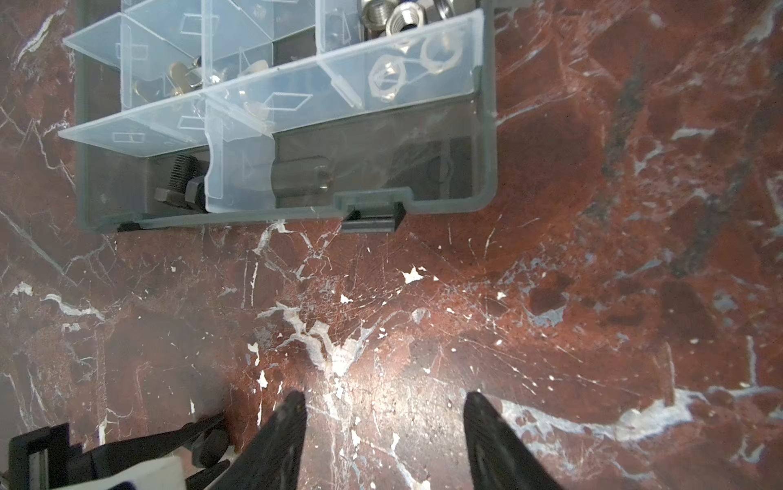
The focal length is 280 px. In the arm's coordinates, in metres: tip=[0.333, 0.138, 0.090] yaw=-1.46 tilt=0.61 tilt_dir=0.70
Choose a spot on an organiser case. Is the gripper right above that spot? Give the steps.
Organiser case: pixel (488, 127)
Going straight down, the gripper lands at: (425, 337)
Offset right in the image: about 0.037 m
Offset up in the image: about 0.096 m
Image right, in the arm's axes = (cos(yaw), sin(yaw)) = (cos(-1.46), sin(-1.46)) = (0.111, -0.994)
Image up, in the arm's axes = (-sin(yaw), cos(yaw)) = (0.994, 0.111)
Move = offset right * image right + offset up * image up = 0.037 * (0.111, -0.994) + 0.096 * (0.994, 0.111) = (0.100, -0.026) m
Goal = tip + move = (0.333, 0.138) + (0.100, -0.026) = (0.433, 0.112) m
Length of the move = sqrt(0.100^2 + (-0.026)^2) = 0.103 m
Lined up (within 0.02 m)? 0.103 >= 0.02, so no
